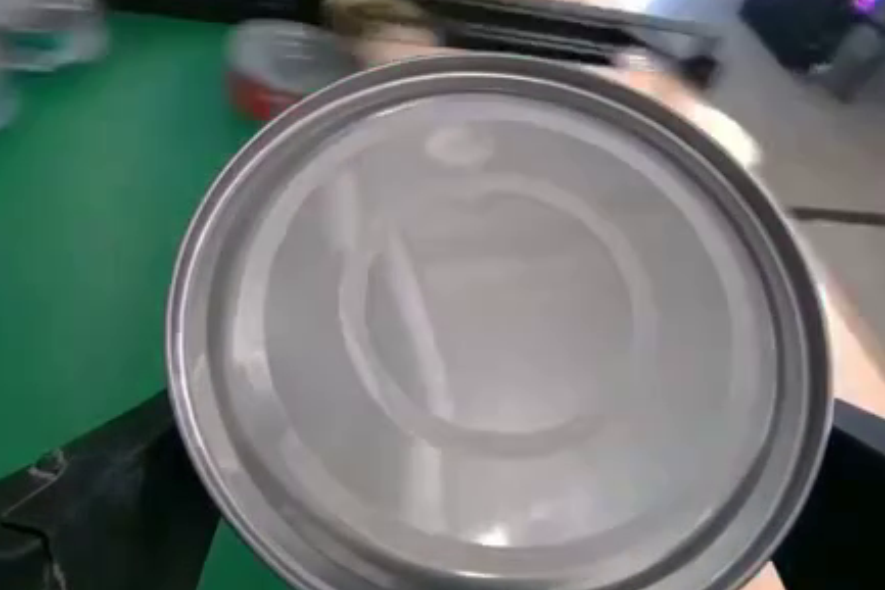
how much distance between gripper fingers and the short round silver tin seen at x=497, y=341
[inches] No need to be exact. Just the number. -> 1
